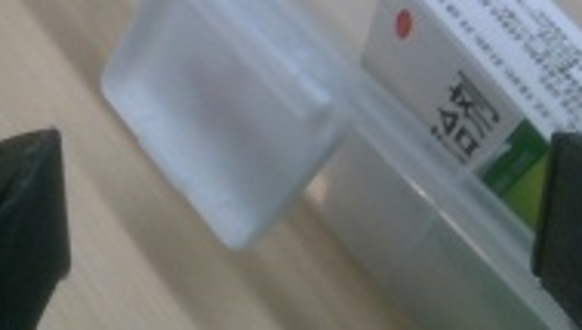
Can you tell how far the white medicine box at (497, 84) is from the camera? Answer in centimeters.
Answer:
15.6 cm.
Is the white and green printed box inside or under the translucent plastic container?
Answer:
Inside
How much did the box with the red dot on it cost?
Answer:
I can't tell its price from this photo.
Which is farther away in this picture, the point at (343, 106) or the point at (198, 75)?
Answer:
Farther: the point at (198, 75)
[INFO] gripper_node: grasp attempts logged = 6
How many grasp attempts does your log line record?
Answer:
6 grasp attempts
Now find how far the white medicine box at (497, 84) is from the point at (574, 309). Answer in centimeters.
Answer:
About 7.1 cm apart.
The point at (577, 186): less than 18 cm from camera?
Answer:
yes
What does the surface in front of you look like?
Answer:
It is a light brown surface with a wood-like grain.
